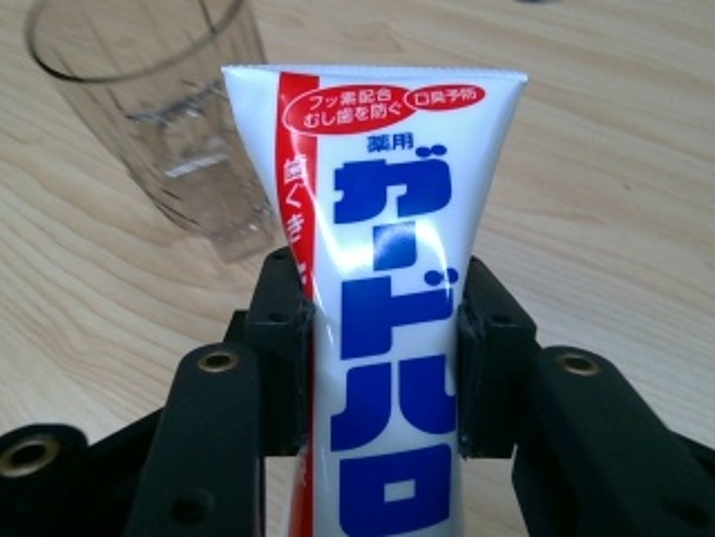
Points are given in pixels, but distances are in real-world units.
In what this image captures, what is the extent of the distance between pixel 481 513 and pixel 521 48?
0.24 meters

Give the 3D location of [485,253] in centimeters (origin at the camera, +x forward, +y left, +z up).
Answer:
(21.9, -5.7, 0.6)

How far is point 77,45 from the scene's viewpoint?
0.17 meters

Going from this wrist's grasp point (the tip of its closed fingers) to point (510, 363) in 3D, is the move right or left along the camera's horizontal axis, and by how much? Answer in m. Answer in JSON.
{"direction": "right", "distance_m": 0.022}

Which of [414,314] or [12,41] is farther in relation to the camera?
[12,41]

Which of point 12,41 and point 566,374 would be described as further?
point 12,41

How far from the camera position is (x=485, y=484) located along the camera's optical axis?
0.18 m

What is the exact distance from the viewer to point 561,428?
6.3cm

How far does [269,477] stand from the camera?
0.603 ft

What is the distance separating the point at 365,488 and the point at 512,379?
31 mm

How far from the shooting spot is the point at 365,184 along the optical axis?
0.267 ft

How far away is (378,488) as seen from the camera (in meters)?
0.08

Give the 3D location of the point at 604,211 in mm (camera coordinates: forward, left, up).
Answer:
(223, -110, 26)

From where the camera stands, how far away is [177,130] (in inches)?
6.70

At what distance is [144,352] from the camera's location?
0.21 m

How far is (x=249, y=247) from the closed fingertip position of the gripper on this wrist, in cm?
13.1

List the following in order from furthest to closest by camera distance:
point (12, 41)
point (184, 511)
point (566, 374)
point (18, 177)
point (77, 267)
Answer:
point (12, 41)
point (18, 177)
point (77, 267)
point (566, 374)
point (184, 511)

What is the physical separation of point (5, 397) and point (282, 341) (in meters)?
0.20

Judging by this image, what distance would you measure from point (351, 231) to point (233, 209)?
144 mm

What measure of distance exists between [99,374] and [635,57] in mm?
311

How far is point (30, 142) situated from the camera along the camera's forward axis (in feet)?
0.91

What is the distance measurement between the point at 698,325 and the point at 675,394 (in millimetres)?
31

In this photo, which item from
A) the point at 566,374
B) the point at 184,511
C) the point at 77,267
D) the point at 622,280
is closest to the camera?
the point at 184,511

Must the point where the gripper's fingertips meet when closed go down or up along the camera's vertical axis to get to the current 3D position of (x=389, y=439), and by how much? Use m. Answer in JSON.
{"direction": "down", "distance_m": 0.023}

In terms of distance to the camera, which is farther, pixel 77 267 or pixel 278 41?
pixel 278 41

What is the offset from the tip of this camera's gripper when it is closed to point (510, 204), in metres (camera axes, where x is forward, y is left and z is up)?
(0.116, -0.068, 0.036)

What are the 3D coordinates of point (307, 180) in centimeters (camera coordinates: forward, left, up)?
(8.2, 0.9, 1.5)
